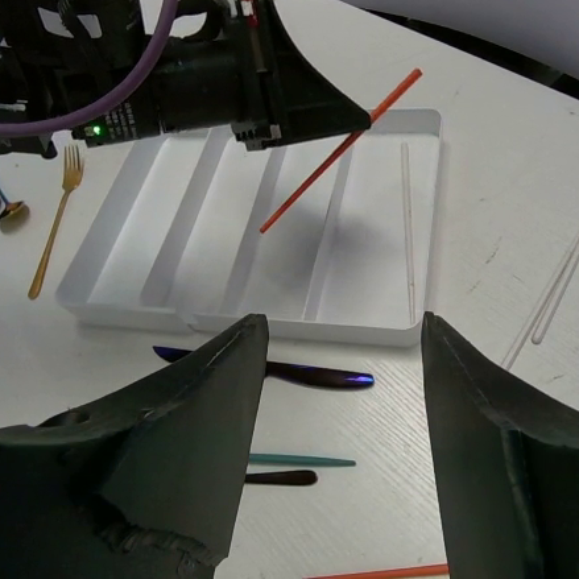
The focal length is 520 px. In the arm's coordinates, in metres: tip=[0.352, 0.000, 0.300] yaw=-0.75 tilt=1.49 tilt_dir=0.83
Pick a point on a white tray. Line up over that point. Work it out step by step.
White tray: at (173, 256)
Going straight down, the gripper lands at: (410, 508)
Offset right in the picture ≈ -0.236 m
Offset up in the picture ≈ 0.246 m
Picture right, in the arm's axes = (cos(yaw), sin(yaw)) = (cos(-0.75), sin(-0.75)) = (0.732, -0.682)
Picture up, in the arm's axes = (-sin(yaw), cos(yaw)) = (0.682, 0.732)
Move = offset right × picture right + offset up × picture up = -0.236 × (0.732, -0.682) + 0.246 × (0.682, 0.732) = (-0.005, 0.341) m
New position = tip + move = (0.352, 0.000) + (-0.005, 0.341) = (0.347, 0.341) m
Length of the move = √((-0.005)² + 0.341²) = 0.341 m
Lined up already (within 0.02 m)? 0.341 ≥ 0.02, so no
